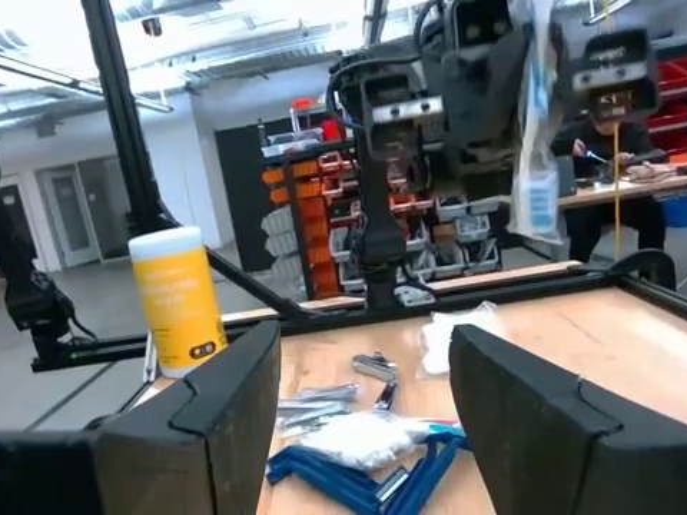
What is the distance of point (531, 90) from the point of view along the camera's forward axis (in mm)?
255

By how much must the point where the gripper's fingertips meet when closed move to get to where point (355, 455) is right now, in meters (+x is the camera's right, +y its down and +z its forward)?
(0.005, 0.151, 0.287)

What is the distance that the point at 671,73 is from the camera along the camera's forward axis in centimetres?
425.9

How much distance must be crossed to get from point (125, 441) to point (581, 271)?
0.87 m

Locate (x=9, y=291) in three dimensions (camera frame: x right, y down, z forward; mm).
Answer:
(-571, 57, 751)

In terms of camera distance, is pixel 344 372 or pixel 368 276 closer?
pixel 344 372

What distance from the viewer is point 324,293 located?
9.411 feet

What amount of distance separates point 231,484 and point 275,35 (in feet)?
18.64

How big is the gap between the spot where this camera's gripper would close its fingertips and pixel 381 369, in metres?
0.50

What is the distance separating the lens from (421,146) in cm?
33.0

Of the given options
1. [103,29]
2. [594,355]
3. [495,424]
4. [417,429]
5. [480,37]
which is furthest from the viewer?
[103,29]

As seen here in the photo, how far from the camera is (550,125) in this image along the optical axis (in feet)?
0.86

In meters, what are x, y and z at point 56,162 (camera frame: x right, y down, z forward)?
(-3.552, -1.177, 5.489)

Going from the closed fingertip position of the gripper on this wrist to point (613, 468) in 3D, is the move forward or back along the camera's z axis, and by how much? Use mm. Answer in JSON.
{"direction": "back", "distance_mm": 54}

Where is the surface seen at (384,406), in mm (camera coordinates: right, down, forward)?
(43, 162, 504)

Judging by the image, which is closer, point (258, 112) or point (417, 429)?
point (417, 429)

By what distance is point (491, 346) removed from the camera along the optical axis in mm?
90

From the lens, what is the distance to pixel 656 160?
2.53 m

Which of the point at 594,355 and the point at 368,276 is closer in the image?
the point at 594,355

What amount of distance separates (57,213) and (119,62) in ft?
19.15

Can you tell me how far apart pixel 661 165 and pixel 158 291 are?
2670 mm

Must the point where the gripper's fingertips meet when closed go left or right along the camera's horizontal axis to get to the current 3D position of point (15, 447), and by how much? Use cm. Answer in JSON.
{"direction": "left", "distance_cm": 2.9}

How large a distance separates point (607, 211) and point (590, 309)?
2154 millimetres

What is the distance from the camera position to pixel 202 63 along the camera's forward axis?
5.28 m

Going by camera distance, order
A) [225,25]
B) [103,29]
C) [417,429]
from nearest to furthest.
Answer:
1. [417,429]
2. [103,29]
3. [225,25]

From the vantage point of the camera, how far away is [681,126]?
410.4 centimetres

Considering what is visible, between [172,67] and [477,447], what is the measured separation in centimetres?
606.5
